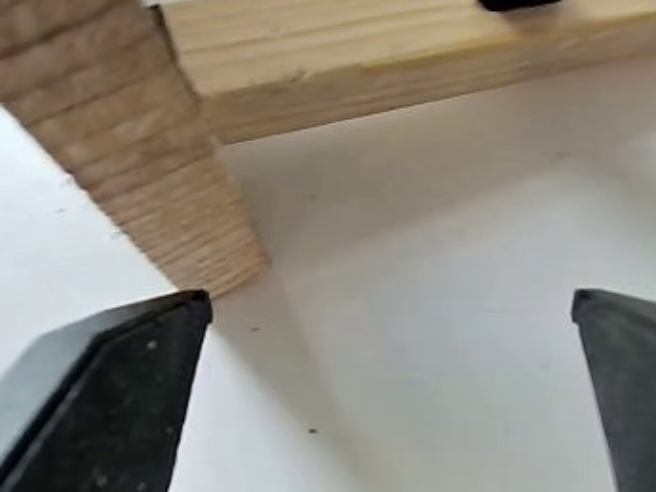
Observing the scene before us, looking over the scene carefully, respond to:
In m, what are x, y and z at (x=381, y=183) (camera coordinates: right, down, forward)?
(0.014, -0.016, 0.147)

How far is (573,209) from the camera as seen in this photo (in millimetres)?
141

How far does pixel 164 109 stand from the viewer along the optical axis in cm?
9.1

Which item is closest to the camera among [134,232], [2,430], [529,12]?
[2,430]

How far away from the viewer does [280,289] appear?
0.14 m

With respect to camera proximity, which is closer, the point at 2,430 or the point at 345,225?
the point at 2,430

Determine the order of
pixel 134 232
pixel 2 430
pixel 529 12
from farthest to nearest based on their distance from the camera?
pixel 529 12
pixel 134 232
pixel 2 430

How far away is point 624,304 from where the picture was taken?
0.261 ft

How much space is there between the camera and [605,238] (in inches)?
5.42

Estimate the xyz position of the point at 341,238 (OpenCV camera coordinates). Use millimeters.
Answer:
(3, -2, 141)

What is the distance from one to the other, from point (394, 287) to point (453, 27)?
65 mm

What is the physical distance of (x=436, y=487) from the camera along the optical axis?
11.4 cm

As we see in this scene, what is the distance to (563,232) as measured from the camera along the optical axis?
0.14m

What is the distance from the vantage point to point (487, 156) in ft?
0.49

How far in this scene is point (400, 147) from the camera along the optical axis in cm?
15.1

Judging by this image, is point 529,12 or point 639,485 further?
point 529,12

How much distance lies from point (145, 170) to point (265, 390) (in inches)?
2.10

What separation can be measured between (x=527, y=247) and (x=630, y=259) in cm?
2.6

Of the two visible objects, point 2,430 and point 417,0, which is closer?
point 2,430

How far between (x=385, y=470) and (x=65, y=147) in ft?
0.27

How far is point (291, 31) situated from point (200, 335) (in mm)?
75

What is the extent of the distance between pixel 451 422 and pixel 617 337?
5.0 centimetres

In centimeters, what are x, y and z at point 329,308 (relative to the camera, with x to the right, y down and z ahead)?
(0.1, 1.5, 13.4)
